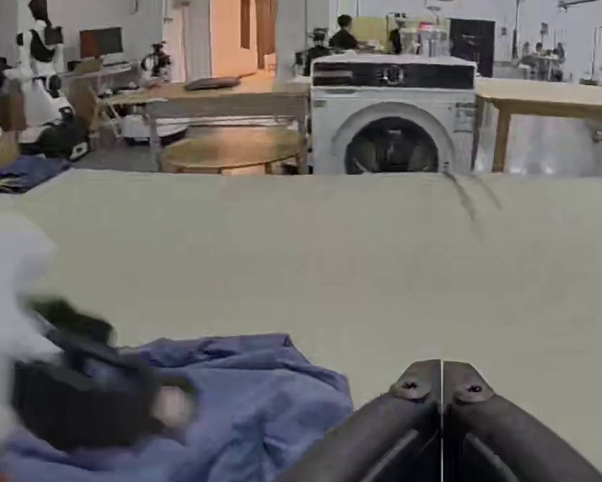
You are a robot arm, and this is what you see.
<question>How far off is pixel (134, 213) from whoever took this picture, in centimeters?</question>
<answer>Approx. 91.0 centimeters</answer>
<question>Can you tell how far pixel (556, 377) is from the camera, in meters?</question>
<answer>Approx. 0.379 meters</answer>
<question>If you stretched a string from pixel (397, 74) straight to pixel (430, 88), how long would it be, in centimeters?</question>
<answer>Approx. 12.7 centimeters</answer>
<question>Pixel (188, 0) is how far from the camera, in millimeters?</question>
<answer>Approx. 5804 millimeters</answer>
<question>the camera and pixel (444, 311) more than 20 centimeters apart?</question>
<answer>Yes</answer>
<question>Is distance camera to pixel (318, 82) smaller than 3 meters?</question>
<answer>Yes</answer>
